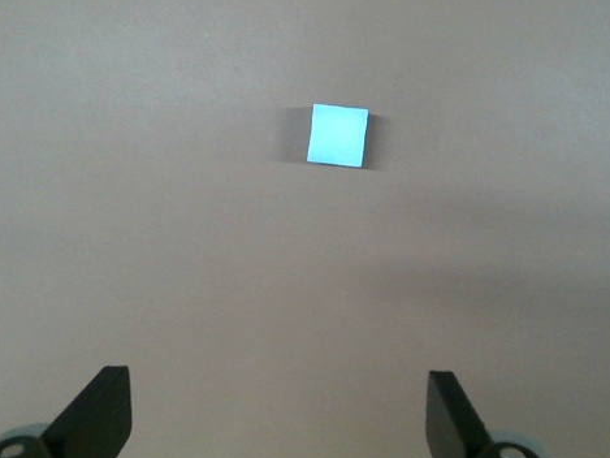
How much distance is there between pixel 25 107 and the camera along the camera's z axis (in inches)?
23.96

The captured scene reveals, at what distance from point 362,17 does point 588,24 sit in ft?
0.847

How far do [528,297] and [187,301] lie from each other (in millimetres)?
422

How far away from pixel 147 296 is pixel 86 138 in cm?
20.8

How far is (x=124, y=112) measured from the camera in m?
0.603

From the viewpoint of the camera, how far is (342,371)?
2.116 ft

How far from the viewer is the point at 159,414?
2.196 feet

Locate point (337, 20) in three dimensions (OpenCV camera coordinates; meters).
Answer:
(0.038, -0.241, 0.572)

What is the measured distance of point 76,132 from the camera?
2.004 feet

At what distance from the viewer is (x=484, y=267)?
612 millimetres

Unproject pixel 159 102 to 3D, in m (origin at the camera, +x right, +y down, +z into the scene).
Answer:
(-0.174, -0.152, 0.599)

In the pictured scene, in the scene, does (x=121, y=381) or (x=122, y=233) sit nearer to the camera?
(x=121, y=381)

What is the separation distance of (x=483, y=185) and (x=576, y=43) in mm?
192

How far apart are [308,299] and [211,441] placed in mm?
233

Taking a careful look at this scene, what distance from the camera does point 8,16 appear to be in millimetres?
590

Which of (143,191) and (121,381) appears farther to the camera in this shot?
(143,191)

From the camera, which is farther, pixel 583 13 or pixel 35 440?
pixel 583 13

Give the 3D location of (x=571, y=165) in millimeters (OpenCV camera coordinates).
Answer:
(315, -75, 586)

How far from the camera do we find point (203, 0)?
576 millimetres

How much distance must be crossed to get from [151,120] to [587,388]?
0.632 m

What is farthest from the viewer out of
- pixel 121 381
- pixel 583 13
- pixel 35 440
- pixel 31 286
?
pixel 31 286

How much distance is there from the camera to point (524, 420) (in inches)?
25.26

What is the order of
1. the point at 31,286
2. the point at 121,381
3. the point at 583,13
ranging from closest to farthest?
the point at 121,381
the point at 583,13
the point at 31,286
